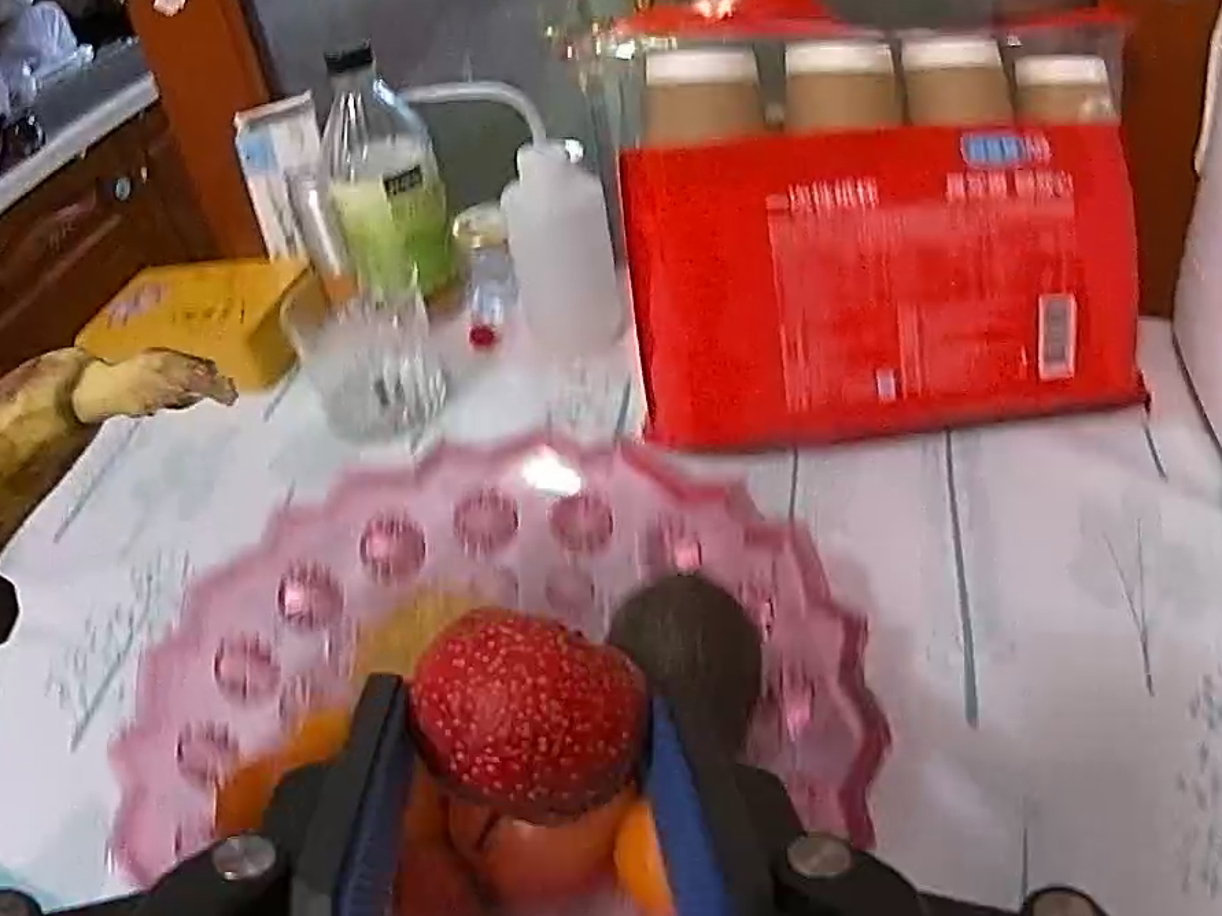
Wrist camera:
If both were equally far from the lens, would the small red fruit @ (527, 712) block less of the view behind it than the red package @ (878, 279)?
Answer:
yes
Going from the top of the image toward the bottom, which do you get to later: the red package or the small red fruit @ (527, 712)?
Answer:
the small red fruit
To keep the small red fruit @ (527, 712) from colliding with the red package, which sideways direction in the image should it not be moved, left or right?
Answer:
right
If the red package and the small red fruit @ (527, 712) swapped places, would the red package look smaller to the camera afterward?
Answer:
no
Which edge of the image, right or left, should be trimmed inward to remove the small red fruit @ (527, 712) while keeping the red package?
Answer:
left
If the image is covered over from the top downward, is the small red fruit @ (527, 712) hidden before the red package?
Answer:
no
